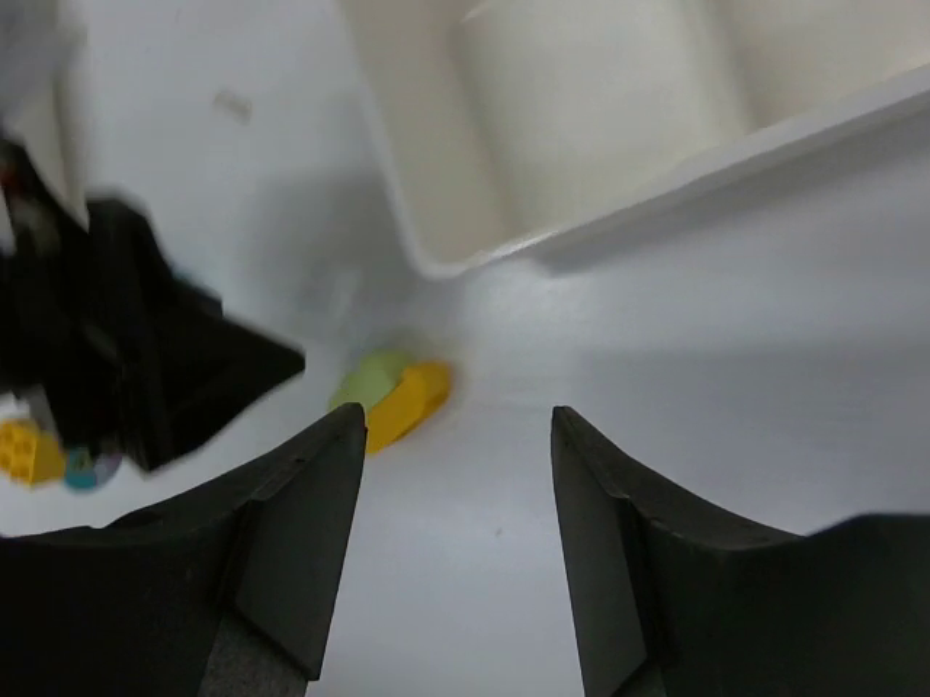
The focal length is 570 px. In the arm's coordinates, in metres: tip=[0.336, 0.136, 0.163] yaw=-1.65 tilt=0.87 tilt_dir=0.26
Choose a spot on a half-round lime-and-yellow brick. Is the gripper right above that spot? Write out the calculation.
Half-round lime-and-yellow brick: at (398, 391)
Going straight down, the gripper lands at: (575, 365)
Error right in the image ≈ -0.080 m
Error up in the image ≈ -0.013 m
Image right, in the arm's axes = (cos(yaw), sin(yaw)) = (cos(-1.65), sin(-1.65)) = (-0.079, -0.997)
Image up, in the arm's axes = (-sin(yaw), cos(yaw)) = (0.997, -0.079)
Move = error right · image right + error up · image up = -0.080 · (-0.079, -0.997) + (-0.013) · (0.997, -0.079) = (-0.007, 0.081) m
New position = tip + move = (0.336, 0.136) + (-0.007, 0.081) = (0.329, 0.217) m
Distance to move = √((-0.007)² + 0.081²) = 0.081 m
Lined up (within 0.02 m)? 0.081 ≥ 0.02, so no
